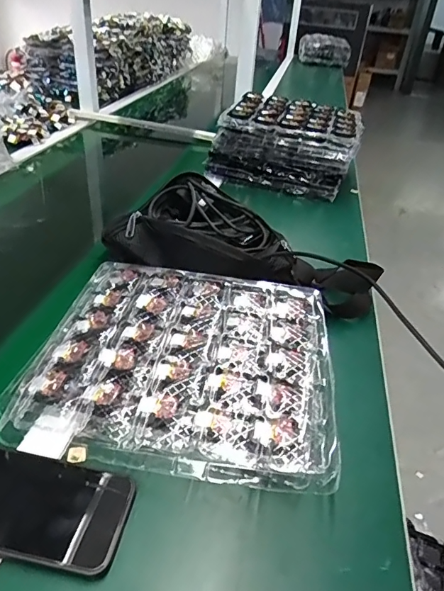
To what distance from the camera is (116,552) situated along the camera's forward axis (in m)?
0.33

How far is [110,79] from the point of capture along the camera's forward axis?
58.48 inches

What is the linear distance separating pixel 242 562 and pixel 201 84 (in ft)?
7.93

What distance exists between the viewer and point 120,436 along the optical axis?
1.214ft

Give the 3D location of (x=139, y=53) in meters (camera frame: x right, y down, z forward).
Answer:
(-0.311, -0.912, 1.663)

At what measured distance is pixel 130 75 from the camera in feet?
5.39

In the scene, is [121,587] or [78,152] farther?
[78,152]

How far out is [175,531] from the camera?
0.34m

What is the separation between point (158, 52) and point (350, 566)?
1965 millimetres

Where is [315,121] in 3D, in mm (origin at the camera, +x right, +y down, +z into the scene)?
(198, -369, 936)

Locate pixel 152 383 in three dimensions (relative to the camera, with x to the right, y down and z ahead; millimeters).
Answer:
(-66, 84, 422)

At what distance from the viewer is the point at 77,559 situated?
0.31 m

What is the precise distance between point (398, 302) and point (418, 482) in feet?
2.88

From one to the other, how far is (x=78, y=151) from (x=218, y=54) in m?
1.34

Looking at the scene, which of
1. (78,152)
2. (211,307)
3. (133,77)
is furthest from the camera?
(133,77)

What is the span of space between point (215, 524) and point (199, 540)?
0.02 m

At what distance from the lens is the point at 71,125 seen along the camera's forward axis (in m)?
1.23

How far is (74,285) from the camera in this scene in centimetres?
69.8

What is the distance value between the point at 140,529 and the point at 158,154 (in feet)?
3.92

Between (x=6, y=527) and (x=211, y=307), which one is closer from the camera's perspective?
(x=6, y=527)

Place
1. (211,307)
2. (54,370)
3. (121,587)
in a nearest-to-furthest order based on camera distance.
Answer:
(121,587) → (54,370) → (211,307)

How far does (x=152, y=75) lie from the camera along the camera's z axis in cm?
180.4

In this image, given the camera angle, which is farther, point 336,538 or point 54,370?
point 54,370
